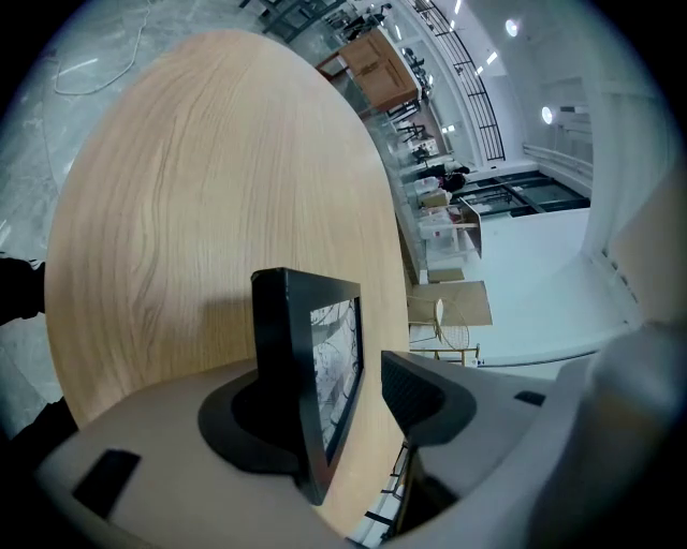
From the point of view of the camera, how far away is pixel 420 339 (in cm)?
163.3

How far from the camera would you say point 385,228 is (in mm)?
342

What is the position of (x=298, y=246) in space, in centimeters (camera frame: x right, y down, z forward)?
(-3.6, -2.5, 13.2)

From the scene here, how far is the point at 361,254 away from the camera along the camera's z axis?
228 millimetres

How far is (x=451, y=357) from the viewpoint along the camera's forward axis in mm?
1284

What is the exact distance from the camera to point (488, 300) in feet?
4.863

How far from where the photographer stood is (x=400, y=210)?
1.674 m

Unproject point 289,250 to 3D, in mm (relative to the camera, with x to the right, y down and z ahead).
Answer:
(-42, -20, 123)

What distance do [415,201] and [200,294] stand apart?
2931mm

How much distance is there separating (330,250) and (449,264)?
8.147 feet

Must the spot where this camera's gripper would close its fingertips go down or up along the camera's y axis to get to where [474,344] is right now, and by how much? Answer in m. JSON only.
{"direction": "down", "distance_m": 0.632}

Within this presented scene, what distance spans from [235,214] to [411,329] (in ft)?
6.664

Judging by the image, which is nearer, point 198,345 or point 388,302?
point 198,345

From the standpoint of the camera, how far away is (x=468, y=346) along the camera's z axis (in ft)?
4.246

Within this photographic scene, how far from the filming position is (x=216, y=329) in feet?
0.243

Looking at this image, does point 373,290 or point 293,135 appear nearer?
point 293,135

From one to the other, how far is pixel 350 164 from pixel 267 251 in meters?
0.227

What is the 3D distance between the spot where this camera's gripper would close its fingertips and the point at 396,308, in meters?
0.259

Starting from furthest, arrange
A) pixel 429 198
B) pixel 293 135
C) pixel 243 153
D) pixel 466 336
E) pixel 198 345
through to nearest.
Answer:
pixel 429 198 > pixel 466 336 > pixel 293 135 > pixel 243 153 > pixel 198 345

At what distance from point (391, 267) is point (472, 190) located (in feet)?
19.615

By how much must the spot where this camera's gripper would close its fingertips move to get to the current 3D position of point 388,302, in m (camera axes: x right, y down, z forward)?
(0.079, -0.001, 0.190)

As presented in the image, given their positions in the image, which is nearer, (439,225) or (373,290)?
(373,290)

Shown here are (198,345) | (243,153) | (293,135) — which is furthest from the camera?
(293,135)

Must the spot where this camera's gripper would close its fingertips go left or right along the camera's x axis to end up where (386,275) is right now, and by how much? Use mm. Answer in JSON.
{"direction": "right", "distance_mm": 79}

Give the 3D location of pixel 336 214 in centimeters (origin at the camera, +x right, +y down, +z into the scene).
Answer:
(-0.7, -7.2, 18.6)

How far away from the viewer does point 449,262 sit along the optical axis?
210.3 centimetres

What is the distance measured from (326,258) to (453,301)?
6.813ft
